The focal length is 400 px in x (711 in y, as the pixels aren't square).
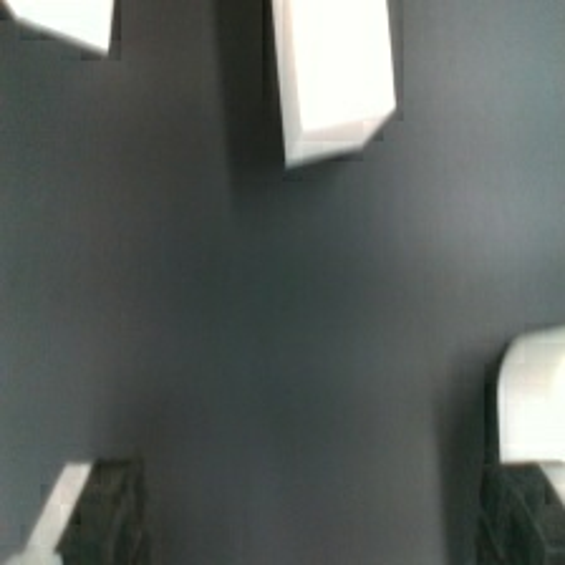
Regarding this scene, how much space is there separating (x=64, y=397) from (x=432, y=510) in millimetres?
134

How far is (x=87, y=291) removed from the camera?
13.6 cm

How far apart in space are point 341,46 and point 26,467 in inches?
4.98

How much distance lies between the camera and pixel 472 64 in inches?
6.32

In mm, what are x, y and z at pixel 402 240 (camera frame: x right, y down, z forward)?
(45, -8, 154)

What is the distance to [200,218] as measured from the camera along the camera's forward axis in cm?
14.2

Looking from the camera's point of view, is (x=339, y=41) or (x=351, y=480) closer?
(x=339, y=41)

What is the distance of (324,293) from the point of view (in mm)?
149

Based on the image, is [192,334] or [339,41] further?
[192,334]

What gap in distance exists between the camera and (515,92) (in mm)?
163

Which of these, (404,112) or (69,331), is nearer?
(69,331)

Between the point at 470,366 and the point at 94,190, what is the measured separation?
144mm

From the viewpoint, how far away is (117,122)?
0.455ft

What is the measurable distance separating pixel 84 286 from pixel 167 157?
3.7cm

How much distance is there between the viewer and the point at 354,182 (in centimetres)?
15.1

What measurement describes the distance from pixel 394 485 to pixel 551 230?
88 mm

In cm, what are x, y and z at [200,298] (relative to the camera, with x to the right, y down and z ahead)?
(-3.1, 0.4, 14.1)

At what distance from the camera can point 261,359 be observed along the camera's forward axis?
0.144m

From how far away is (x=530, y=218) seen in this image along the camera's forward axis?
16.3 cm

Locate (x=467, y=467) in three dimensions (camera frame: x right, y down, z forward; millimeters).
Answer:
(70, 41, 155)

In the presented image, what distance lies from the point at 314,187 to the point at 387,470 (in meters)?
0.066
